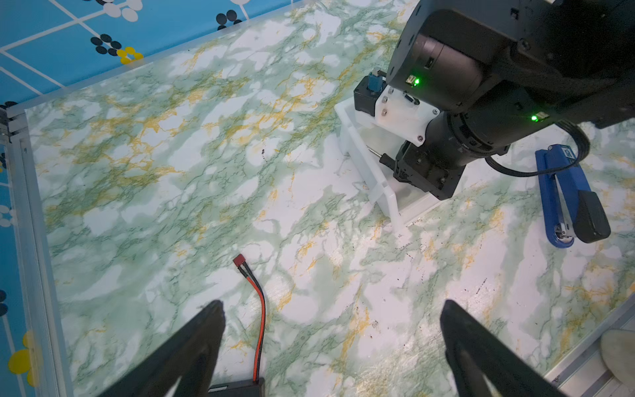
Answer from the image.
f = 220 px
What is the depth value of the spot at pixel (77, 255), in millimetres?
About 309 millimetres.

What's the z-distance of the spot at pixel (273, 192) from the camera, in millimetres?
348 millimetres.

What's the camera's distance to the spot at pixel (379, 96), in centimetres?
Approximately 24.4 centimetres.

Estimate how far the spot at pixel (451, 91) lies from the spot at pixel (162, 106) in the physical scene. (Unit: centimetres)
Somewhere around 44.0 centimetres.

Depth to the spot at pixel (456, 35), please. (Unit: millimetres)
129 millimetres from the camera.

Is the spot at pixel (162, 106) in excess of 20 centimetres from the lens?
yep

